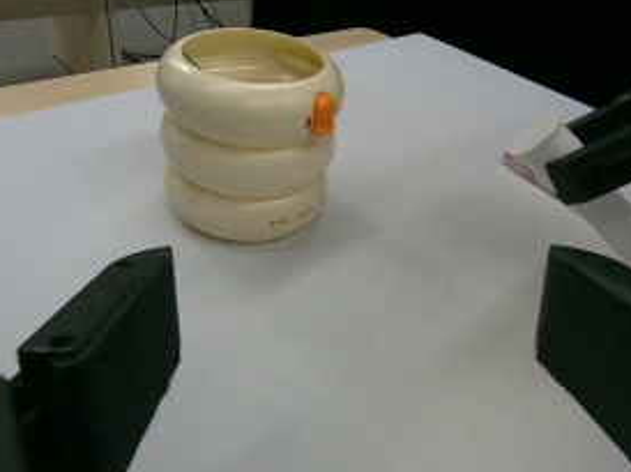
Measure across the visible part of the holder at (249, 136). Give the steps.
Real size ≈ 13.0 cm
Edge pixels: (251, 28), (251, 242)
Apparent size = 242 - 28 = 214 px
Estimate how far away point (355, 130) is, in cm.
43.4
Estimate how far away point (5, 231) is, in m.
0.28
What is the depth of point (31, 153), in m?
0.34
